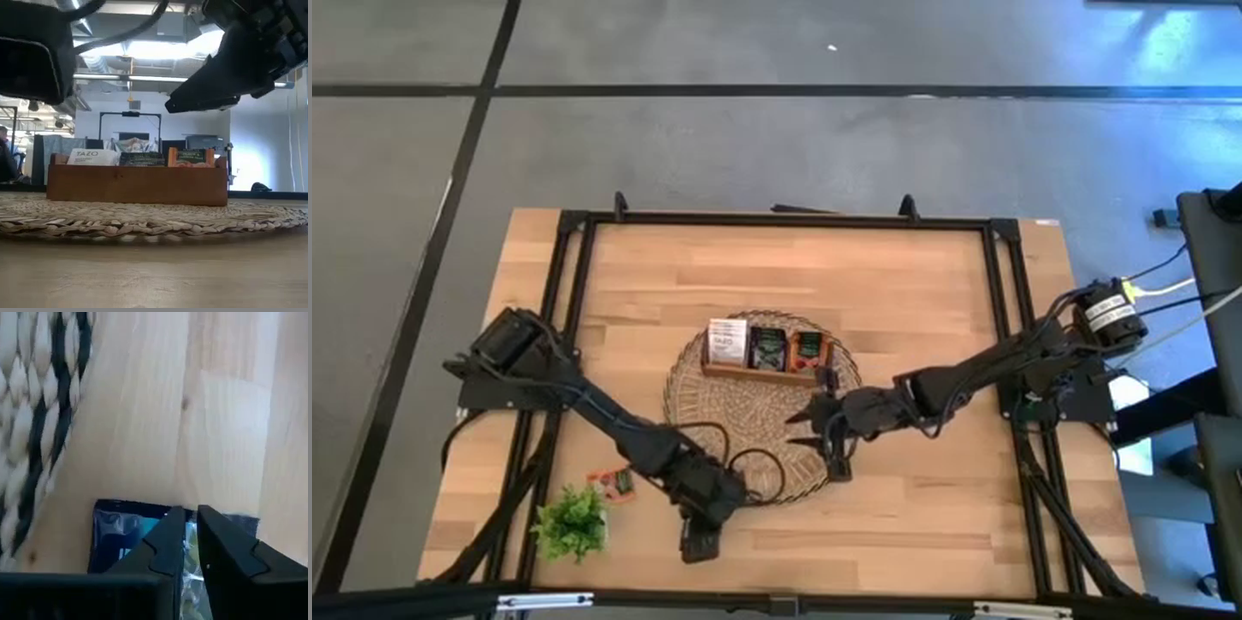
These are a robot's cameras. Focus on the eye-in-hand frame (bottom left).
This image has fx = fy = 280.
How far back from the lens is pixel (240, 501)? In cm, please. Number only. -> 12.5
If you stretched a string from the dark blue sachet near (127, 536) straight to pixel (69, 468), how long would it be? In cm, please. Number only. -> 3.1
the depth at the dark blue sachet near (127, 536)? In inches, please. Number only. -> 3.9
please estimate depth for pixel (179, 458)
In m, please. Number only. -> 0.109
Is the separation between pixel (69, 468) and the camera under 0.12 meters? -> Yes.
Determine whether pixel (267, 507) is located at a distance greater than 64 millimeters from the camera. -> Yes.
